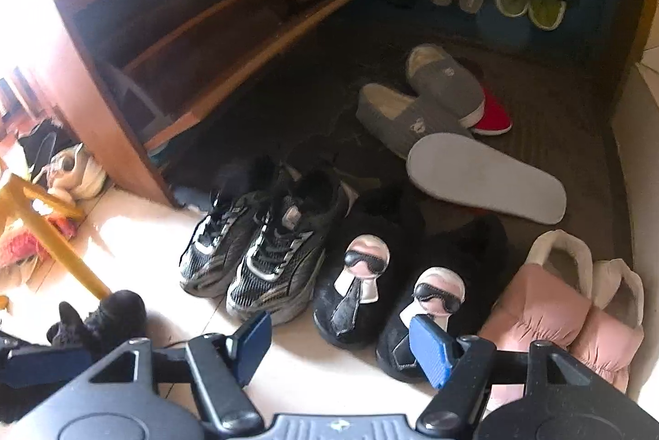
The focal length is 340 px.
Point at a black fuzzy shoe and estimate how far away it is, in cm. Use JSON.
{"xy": [370, 255], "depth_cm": 38.5}
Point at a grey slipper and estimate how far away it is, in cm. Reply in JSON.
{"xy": [436, 75], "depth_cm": 57.4}
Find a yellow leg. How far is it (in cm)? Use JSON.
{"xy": [52, 240], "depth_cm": 37.4}
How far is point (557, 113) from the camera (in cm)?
62.2
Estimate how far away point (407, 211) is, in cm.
42.7
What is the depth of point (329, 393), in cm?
38.4
